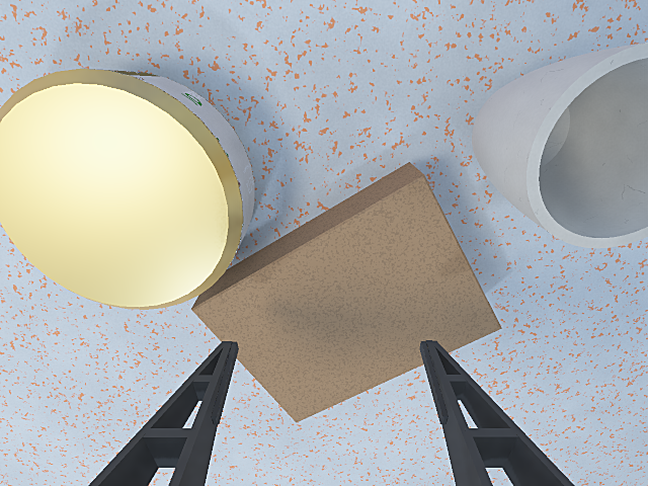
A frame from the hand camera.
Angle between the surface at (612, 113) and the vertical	9°
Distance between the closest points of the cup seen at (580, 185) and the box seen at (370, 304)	1.9 cm
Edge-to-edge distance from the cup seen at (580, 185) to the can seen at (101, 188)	8.4 cm
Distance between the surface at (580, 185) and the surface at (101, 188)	16.6 cm
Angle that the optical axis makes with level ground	66°
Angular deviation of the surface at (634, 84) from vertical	6°
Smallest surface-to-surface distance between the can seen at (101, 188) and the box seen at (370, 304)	0.6 cm
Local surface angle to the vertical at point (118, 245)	90°
